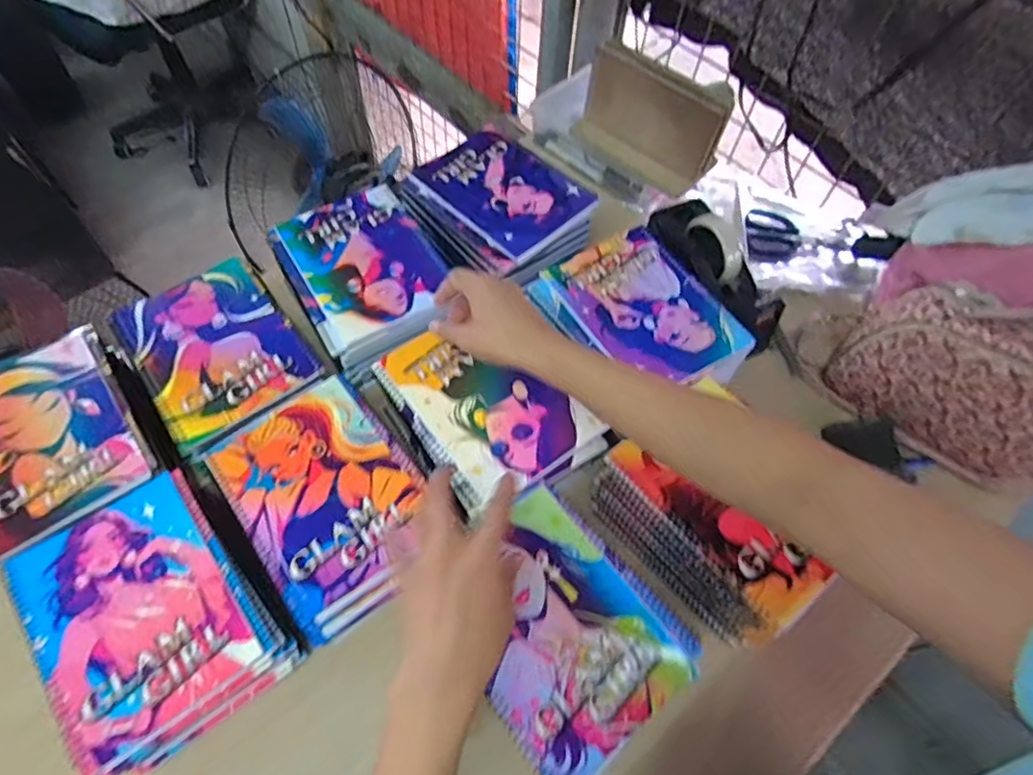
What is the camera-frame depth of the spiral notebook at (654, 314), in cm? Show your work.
Edge pixels: (588, 247), (725, 381)
Real span parallel to the image plane ≈ 20.8 cm
Span in pixels = √((725 - 588)² + (381 - 247)²) = 192 px
Focal length ≈ 570 px
Distance = focal length · real span / span in pixels = 570 · 20.8 / 192 = 61.8 cm
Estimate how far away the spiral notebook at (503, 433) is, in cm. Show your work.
Edge pixels: (428, 331), (532, 485)
Real span parallel to the image plane ≈ 18.6 cm
Span in pixels = √((532 - 428)² + (485 - 331)²) = 186 px
Distance = focal length · real span / span in pixels = 570 · 18.6 / 186 = 57.0 cm
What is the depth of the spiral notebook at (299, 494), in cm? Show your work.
Edge pixels: (270, 409), (385, 601)
Real span parallel to the image plane ≈ 20.6 cm
Span in pixels = √((385 - 270)² + (601 - 409)²) = 224 px
Distance = focal length · real span / span in pixels = 570 · 20.6 / 224 = 52.4 cm
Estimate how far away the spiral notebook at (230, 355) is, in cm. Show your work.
Edge pixels: (155, 407), (297, 328)
Real span parallel to the image plane ≈ 17.1 cm
Span in pixels = √((297 - 155)² + (407 - 328)²) = 162 px
Distance = focal length · real span / span in pixels = 570 · 17.1 / 162 = 60.2 cm
